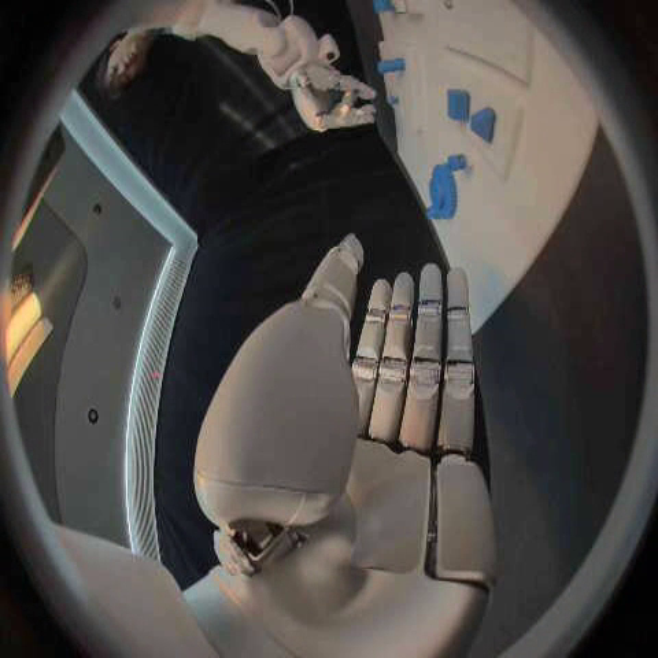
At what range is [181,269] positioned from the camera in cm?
147.1

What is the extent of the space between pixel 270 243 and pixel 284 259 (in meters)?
0.181

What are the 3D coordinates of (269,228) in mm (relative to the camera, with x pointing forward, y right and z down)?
(1044, -380, -494)

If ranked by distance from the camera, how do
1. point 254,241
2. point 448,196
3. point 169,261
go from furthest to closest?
point 169,261 > point 254,241 > point 448,196

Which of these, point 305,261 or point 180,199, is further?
point 180,199

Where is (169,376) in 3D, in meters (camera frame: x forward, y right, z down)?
(1.215, -1.395, 0.334)

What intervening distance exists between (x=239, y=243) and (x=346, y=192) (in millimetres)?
791

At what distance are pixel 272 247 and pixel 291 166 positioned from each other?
1.601 ft

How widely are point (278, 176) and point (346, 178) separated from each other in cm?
51.5

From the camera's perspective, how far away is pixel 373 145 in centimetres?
80.7

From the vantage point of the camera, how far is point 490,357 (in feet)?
0.599

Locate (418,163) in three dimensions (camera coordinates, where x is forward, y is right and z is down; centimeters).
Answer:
(25.1, 15.2, -22.8)

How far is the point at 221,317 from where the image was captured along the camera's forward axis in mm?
1038

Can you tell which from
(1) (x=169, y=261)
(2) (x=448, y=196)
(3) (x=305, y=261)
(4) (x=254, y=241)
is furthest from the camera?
(1) (x=169, y=261)

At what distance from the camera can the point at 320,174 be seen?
97.5 centimetres

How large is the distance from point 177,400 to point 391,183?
1782mm

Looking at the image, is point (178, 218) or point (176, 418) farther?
point (178, 218)

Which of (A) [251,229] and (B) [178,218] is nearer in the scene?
(A) [251,229]

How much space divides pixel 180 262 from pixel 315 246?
1604mm

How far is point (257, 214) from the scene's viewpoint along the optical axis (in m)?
1.161

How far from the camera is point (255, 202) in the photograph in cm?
122.4

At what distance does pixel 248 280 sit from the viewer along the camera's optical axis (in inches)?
39.38

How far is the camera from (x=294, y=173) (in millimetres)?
1037
